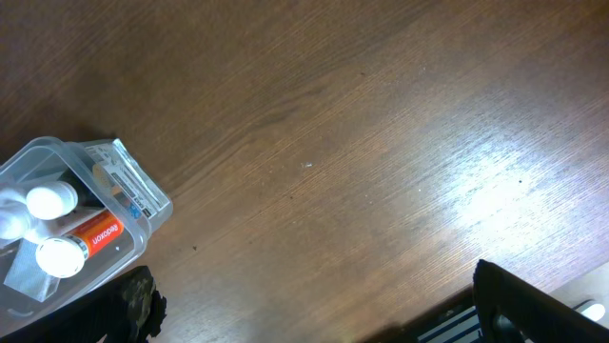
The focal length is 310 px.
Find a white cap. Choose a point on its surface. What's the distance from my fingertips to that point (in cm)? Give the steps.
Where the fingertips would meet: pixel (301, 283), depth ~ 9.5 cm
White cap: pixel (51, 199), depth ~ 25.2 cm
Forward = object depth - fingertip depth = 25.2 - 9.5 = 15.7 cm
Right of the fingertips ~ -20.6 cm
Down from the fingertips ~ -1.1 cm
Total distance = sqrt(forward**2 + right**2 + down**2) = sqrt(15.7**2 + (-20.6)**2 + (-1.1)**2) = 25.9 cm
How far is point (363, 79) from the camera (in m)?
0.336
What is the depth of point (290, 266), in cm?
39.2
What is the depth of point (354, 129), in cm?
34.9
